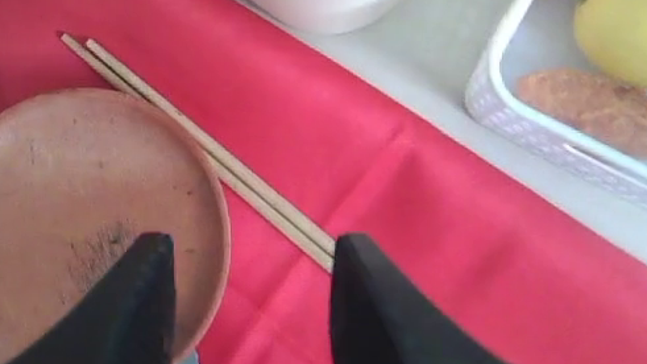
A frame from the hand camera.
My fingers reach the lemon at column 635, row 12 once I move 15.9 centimeters to the right, 1.3 centimeters up and 16.3 centimeters forward.
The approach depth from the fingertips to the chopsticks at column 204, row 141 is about 19.3 centimeters.
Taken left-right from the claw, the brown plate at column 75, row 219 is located 8.6 centimeters to the left.
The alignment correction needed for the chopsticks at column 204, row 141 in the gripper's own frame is 2.2 centimeters to the left and 5.8 centimeters down.
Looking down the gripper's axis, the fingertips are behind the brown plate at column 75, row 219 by 18.1 centimeters.
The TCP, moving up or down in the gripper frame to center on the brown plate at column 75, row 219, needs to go 9.4 centimeters down.
